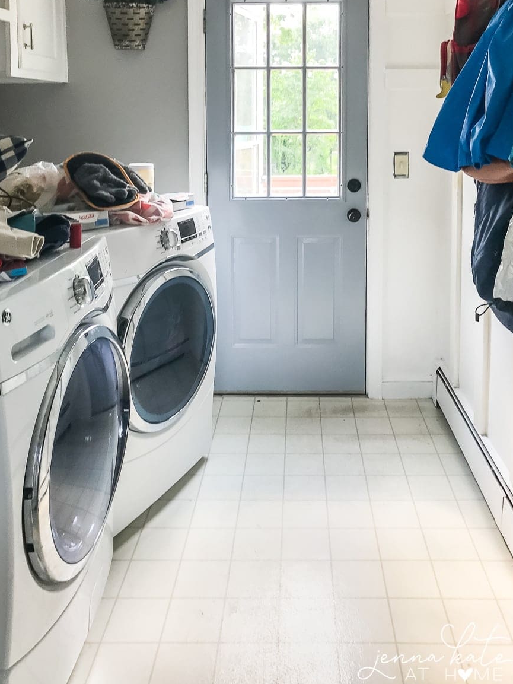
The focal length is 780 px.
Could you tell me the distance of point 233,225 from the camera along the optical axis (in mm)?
3576

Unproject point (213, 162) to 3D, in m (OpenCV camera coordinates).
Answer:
(-0.20, -0.81, 3.53)

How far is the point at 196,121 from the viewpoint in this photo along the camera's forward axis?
11.4ft

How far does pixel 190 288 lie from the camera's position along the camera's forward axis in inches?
101

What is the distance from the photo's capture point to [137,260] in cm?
218

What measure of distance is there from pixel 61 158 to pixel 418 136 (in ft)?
5.28

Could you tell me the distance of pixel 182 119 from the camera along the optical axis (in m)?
3.49

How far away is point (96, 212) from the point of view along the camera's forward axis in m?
2.23

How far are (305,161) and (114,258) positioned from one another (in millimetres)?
1659

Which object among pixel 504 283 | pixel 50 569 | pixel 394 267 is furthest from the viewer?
pixel 394 267

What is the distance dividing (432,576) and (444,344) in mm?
1622

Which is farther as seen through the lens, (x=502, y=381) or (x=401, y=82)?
(x=401, y=82)

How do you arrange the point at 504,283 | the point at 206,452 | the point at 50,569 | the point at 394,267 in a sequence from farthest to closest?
the point at 394,267 > the point at 206,452 > the point at 504,283 > the point at 50,569

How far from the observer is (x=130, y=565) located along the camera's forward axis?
2.25 meters

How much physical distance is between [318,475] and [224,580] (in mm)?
765

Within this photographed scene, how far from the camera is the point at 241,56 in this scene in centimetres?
343

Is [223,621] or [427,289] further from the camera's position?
[427,289]

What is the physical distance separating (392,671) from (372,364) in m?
2.01

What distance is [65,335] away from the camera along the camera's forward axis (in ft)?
4.80

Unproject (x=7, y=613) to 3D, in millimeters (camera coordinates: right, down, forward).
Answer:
(-412, 450, 1292)

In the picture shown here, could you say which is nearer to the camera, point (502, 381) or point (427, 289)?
point (502, 381)

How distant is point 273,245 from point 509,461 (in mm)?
1666

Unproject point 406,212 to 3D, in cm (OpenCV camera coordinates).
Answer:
(68, -59, 353)
